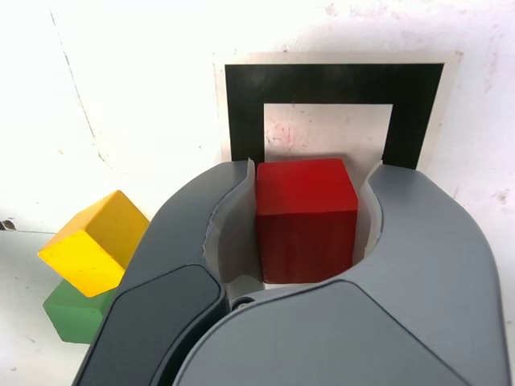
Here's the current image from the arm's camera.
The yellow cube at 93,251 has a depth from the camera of 16.6 centimetres.
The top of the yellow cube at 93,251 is 4.0 centimetres above the table.
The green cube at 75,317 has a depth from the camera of 20.0 centimetres.
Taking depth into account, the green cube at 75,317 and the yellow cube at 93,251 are 6.7 centimetres apart.
